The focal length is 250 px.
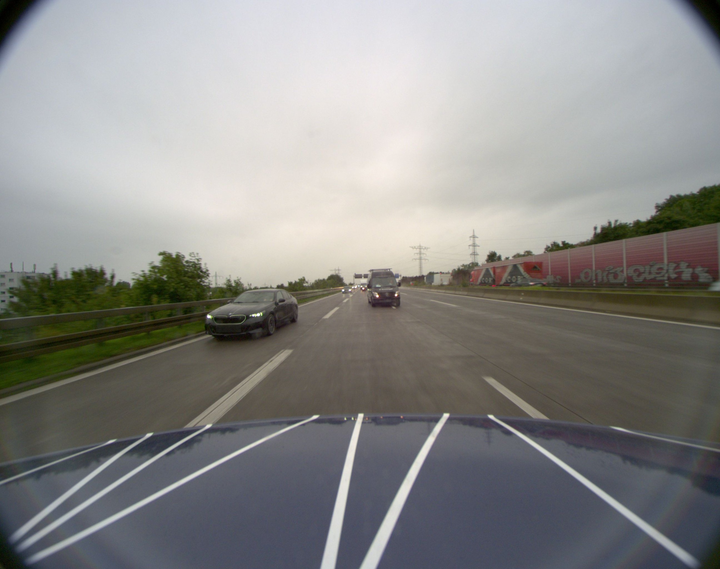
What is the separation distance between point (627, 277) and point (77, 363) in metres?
44.9

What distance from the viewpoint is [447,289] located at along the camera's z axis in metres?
32.5

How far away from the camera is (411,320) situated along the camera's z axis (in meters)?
11.1

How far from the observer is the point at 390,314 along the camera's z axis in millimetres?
13288

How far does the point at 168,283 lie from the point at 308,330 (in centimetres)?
965

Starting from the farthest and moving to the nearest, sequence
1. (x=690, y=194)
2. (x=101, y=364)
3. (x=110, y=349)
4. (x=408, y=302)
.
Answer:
(x=690, y=194)
(x=408, y=302)
(x=110, y=349)
(x=101, y=364)

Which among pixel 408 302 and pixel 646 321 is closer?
pixel 646 321

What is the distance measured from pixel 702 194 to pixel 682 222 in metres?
28.9

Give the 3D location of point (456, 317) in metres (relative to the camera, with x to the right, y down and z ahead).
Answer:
(4.32, 1.38, 11.49)

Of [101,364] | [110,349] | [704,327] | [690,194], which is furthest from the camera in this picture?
[690,194]

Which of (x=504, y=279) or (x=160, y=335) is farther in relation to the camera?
(x=504, y=279)

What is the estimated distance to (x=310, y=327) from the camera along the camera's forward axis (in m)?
10.3

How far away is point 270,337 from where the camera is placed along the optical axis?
8.07 meters

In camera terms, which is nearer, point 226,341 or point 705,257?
point 226,341

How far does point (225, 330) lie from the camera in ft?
24.3

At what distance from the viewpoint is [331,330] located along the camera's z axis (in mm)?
9322

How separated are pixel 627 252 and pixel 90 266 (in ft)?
165

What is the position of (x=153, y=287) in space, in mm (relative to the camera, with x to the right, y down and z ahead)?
(-11159, 34, 13583)

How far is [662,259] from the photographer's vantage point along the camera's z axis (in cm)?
2627

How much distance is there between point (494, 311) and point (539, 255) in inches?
1593

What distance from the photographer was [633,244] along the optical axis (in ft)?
95.2

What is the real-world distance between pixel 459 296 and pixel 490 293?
15.5ft

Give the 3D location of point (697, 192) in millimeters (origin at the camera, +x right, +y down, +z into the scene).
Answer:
(63268, -17830, 47566)
